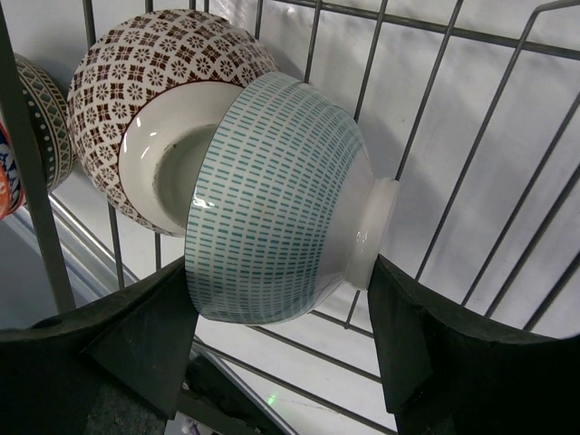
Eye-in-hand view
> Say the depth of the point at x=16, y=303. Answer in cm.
About 46 centimeters
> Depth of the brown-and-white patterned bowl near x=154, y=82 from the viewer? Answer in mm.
About 130 millimeters
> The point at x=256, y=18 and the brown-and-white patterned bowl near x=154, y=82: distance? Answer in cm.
About 9 centimeters
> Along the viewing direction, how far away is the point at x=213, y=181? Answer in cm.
About 11 centimeters
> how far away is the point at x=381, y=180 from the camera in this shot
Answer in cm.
About 13 centimeters
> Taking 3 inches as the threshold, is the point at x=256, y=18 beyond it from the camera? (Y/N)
Y
